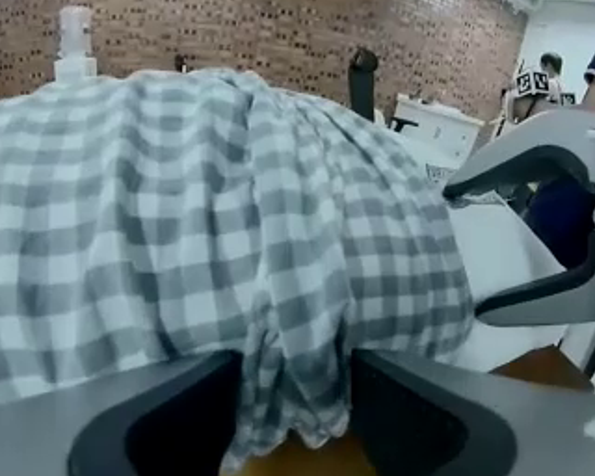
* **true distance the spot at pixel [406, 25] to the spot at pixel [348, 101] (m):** 1.18
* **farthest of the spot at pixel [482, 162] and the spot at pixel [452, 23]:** spot at pixel [452, 23]
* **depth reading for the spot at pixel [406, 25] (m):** 2.67
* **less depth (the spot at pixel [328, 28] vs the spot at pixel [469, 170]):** spot at pixel [469, 170]
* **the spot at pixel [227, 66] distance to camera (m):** 2.54
